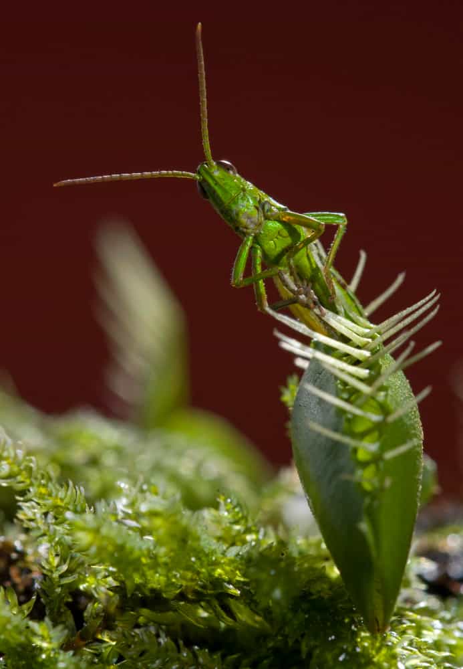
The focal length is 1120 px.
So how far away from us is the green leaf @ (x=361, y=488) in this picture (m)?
That's 0.085 m.

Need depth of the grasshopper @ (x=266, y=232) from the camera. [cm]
The camera is 9.9 cm from the grasshopper @ (x=266, y=232).

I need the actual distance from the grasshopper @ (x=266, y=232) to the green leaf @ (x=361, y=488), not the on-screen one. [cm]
The distance is about 2.5 cm.

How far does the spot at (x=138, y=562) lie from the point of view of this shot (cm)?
8.8 cm or so.

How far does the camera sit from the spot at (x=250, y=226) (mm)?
98 mm.

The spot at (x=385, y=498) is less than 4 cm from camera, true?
no

